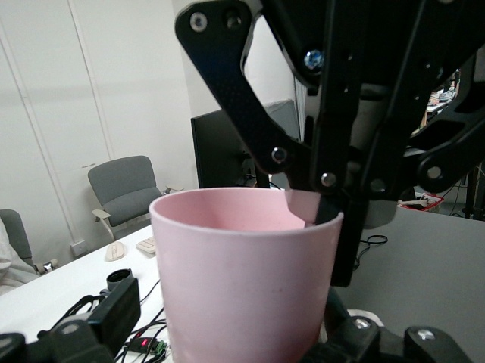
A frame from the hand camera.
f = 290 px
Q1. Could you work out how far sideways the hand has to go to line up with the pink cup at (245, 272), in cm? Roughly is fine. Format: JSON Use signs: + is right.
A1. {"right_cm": 1}

